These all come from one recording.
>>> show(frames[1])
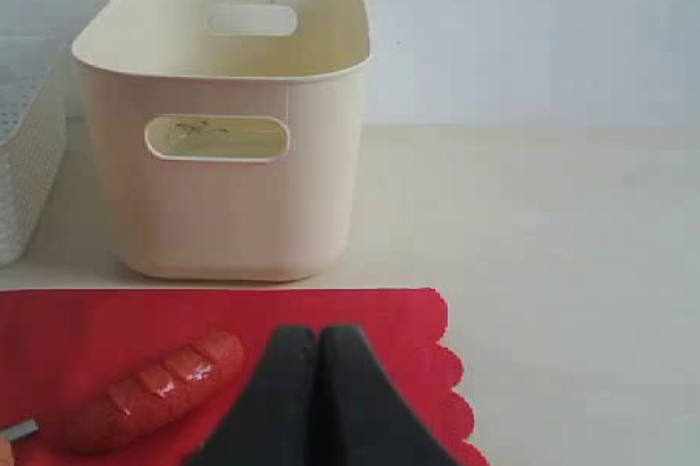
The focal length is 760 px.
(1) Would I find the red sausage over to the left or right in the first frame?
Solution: Left
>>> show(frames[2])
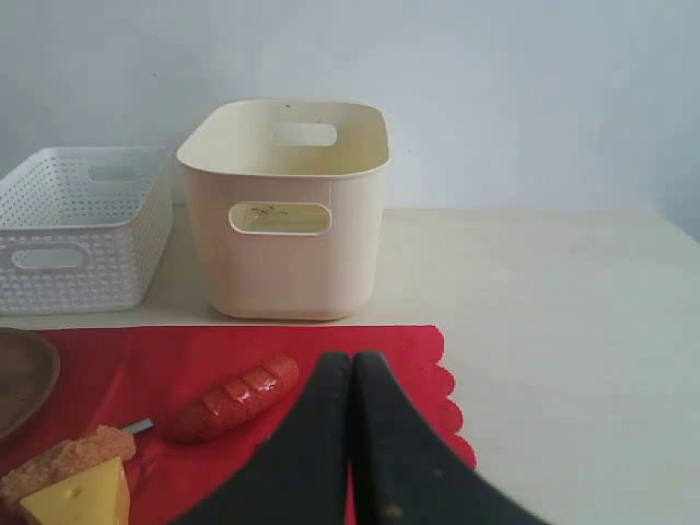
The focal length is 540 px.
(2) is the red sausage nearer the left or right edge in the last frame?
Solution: Left
